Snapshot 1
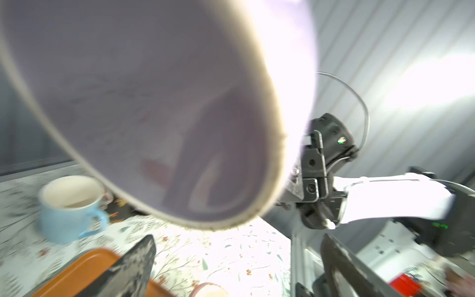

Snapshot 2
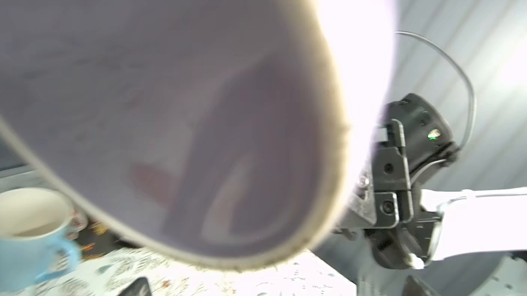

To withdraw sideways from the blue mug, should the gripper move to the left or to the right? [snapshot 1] right
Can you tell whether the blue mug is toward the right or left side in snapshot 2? left
